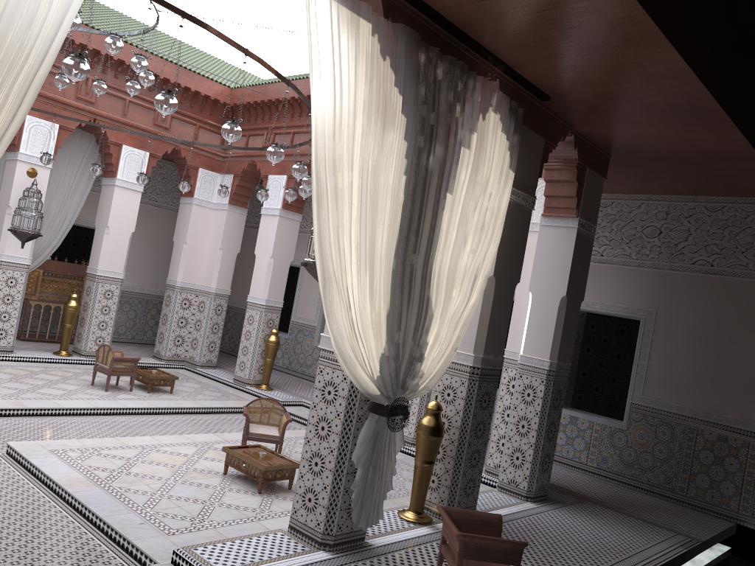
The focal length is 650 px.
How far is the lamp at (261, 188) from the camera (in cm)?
423.2
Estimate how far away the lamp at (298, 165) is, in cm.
305.5
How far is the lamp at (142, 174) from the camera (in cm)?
456.0
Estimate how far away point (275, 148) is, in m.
2.71
